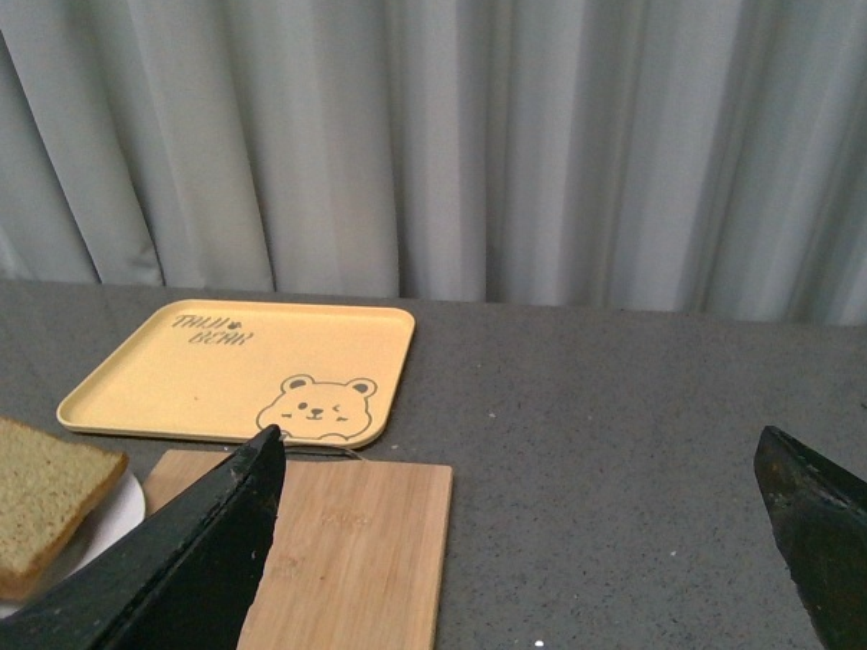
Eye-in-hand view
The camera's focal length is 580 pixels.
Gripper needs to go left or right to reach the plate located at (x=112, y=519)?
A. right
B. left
B
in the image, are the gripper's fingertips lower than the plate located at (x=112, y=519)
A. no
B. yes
A
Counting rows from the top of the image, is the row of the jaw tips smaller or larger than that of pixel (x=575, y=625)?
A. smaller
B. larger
A
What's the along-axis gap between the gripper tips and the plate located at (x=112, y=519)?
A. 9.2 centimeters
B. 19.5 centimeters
B
